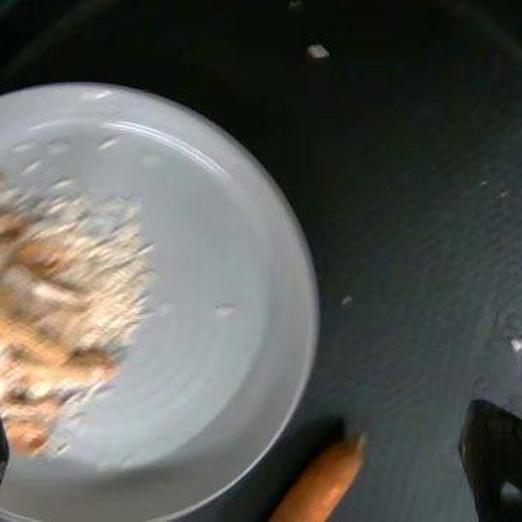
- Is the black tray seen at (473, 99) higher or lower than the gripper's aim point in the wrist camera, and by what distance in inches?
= 1.8 up
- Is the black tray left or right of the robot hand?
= right
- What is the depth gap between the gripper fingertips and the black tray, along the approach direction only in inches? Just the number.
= 5.7
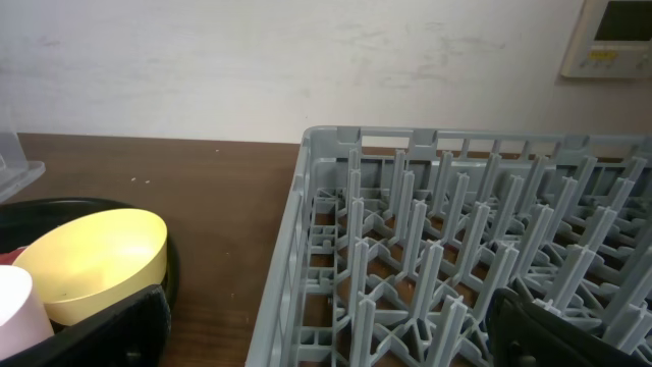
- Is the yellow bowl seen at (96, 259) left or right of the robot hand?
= left
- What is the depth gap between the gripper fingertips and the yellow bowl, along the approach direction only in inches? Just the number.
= 7.9
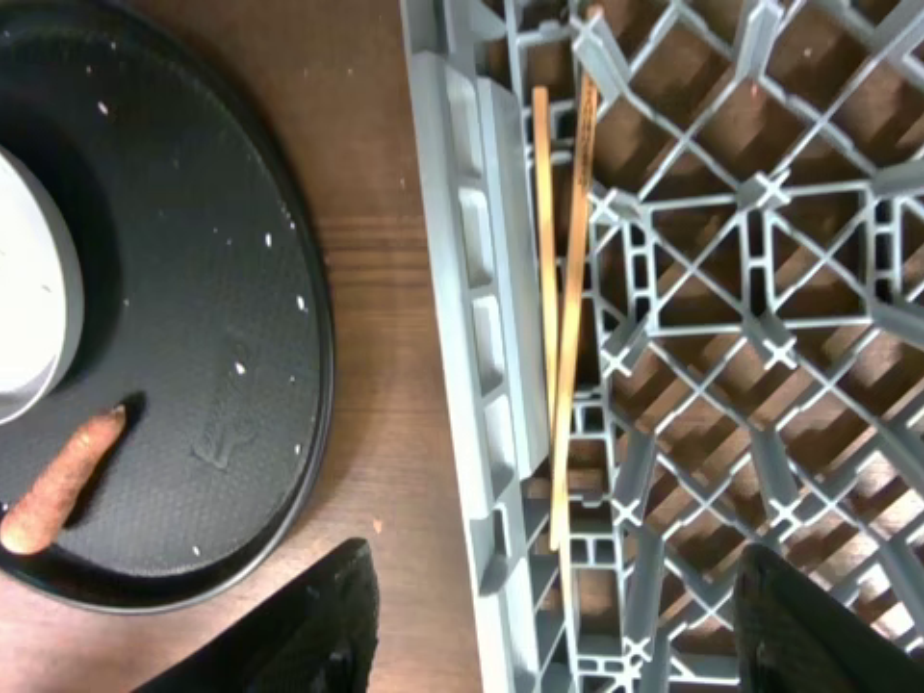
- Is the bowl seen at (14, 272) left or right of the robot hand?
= left
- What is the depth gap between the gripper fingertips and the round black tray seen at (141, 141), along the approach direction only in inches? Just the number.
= 11.3
